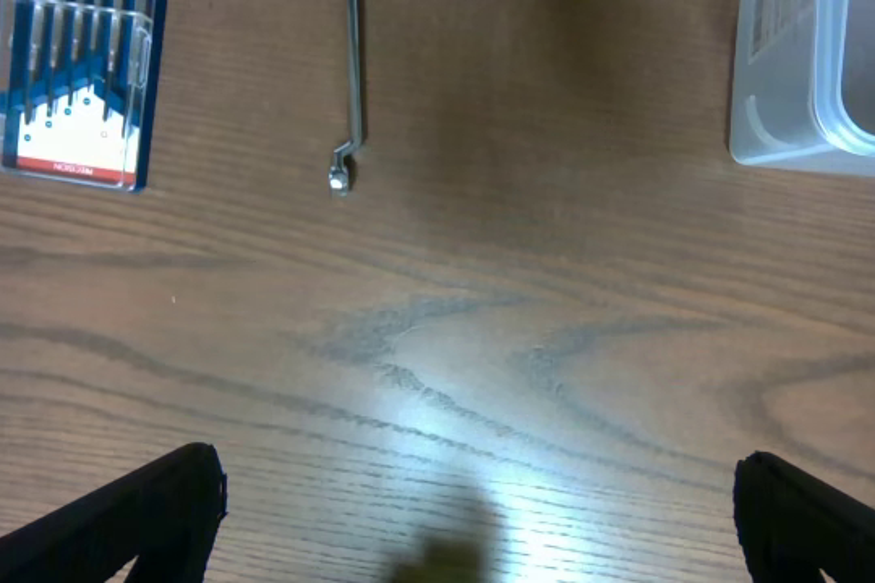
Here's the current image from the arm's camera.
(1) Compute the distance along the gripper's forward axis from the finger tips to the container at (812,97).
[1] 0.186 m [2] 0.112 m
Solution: [2]
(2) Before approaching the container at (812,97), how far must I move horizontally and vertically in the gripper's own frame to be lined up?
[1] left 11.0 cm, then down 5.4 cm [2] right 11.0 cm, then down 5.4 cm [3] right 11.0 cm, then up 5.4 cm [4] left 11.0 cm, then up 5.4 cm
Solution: [3]
